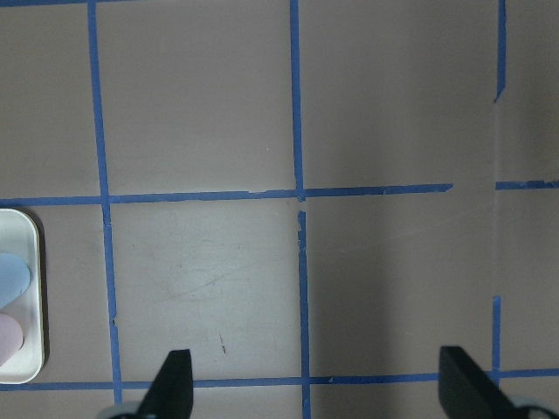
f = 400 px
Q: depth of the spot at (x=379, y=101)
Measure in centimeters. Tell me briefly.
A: The spot at (x=379, y=101) sits 48.4 centimeters from the camera.
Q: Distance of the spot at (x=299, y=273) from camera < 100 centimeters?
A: Yes.
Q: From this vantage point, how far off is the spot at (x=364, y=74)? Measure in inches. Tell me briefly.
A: Measured from the camera, the spot at (x=364, y=74) is 19.0 inches away.
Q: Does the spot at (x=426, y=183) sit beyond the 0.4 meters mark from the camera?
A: Yes.
